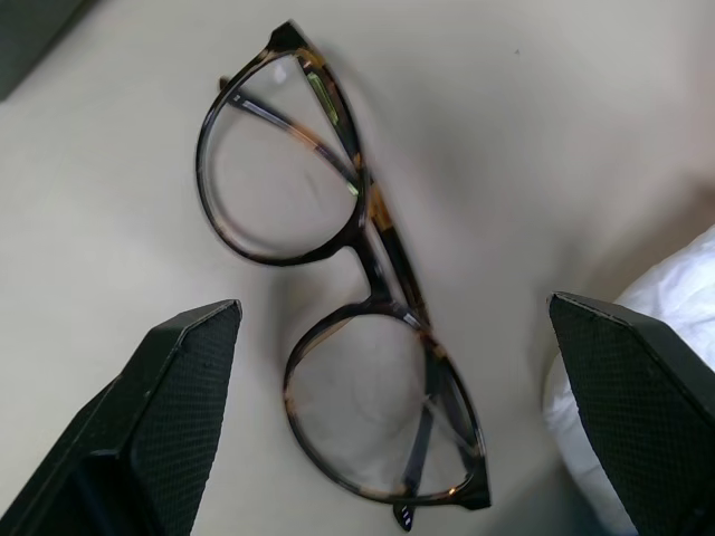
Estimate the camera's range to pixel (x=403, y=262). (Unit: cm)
13.1 centimeters
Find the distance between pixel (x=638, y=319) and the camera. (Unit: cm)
7.5 centimeters
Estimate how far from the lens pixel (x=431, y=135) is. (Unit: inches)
5.3 inches
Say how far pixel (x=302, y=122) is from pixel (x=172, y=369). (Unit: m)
0.085 meters
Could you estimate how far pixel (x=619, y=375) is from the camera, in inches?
2.9 inches
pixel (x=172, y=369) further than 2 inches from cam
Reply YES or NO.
YES
